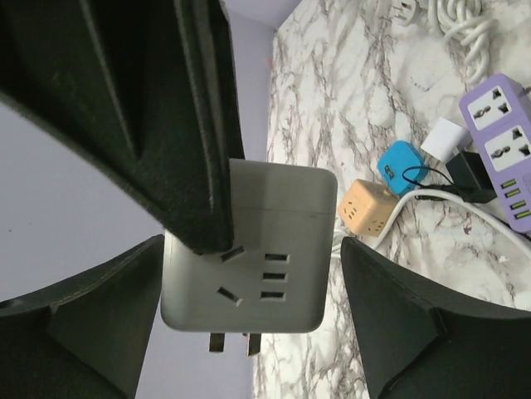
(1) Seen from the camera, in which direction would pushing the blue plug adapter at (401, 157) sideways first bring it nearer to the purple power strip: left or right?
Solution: right
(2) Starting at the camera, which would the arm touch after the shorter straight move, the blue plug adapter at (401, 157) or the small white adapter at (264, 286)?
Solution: the small white adapter
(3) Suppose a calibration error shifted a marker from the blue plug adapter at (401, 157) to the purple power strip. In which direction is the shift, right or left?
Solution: right
